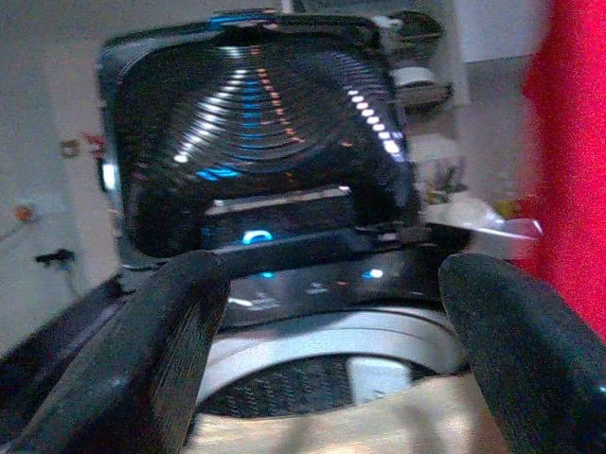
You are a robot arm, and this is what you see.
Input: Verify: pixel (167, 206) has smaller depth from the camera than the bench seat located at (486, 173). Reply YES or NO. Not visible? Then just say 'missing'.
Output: missing
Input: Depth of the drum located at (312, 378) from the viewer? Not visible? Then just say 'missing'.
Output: That's 654 mm.
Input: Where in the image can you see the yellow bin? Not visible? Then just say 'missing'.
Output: missing
